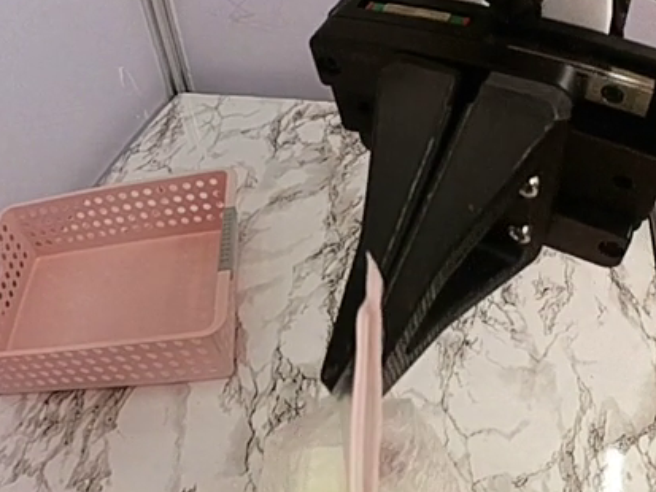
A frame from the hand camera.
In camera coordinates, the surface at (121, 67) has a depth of 72 centimetres.
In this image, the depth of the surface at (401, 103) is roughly 12 centimetres.
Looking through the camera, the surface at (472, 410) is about 42 centimetres away.
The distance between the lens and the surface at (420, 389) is 44 centimetres.
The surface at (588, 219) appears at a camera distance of 14 centimetres.
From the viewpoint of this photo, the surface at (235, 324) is 51 centimetres away.
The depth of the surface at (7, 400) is 47 centimetres.
